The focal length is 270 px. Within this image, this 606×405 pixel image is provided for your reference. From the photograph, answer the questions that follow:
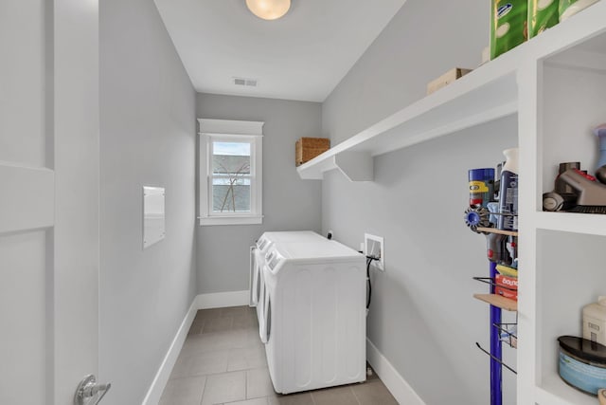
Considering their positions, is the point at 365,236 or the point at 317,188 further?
the point at 317,188

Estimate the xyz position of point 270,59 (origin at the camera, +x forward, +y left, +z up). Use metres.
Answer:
(2.43, 0.30, 1.30)

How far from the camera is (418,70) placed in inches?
61.5

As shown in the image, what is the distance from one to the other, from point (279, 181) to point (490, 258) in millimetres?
2797

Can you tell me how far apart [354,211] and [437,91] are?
1664 mm

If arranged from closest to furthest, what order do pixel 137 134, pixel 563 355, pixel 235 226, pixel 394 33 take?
pixel 563 355, pixel 137 134, pixel 394 33, pixel 235 226

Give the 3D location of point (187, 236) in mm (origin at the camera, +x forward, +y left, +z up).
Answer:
(2746, 1192, -350)

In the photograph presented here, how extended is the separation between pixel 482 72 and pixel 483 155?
55cm

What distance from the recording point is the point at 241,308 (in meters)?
3.26

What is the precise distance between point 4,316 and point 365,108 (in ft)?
7.60

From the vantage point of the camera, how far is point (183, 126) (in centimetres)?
255

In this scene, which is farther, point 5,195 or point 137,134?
point 137,134

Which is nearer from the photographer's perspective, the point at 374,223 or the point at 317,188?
the point at 374,223

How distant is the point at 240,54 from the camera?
2357mm

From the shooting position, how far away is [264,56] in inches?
93.8

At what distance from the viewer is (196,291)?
127 inches

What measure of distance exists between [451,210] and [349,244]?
134cm

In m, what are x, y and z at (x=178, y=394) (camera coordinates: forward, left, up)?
(1.85, 0.86, -1.32)

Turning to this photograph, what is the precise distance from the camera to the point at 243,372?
2.06 m

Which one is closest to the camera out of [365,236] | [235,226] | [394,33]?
[394,33]

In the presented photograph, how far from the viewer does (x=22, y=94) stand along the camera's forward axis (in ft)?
1.54

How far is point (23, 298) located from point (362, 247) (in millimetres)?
2079

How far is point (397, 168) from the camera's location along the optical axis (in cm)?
178
